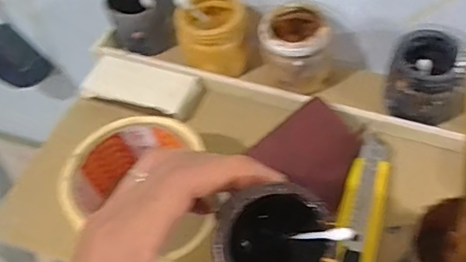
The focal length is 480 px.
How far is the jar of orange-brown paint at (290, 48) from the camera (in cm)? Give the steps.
Endpoints: (299, 3), (300, 93)
Real span ≈ 7.4 cm
Span in pixels = √((300 − 299)² + (93 − 3)²) = 90 px
Distance from the camera = focal length × real span / span in pixels = 480 × 7.4 / 90 = 39.5 cm
